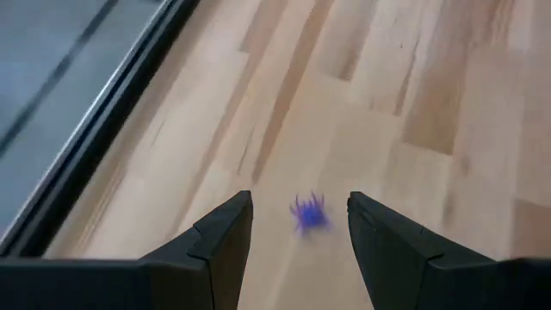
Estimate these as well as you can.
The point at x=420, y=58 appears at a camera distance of 24.4 cm.
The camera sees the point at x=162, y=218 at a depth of 21.6 cm.
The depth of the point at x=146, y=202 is 22.2 cm.
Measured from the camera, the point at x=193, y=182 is 22.4 cm away.
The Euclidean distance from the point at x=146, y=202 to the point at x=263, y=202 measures 9.5 cm.
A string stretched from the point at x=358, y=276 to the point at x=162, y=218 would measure 15.0 cm.
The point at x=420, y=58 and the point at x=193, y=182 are 22.3 cm apart.
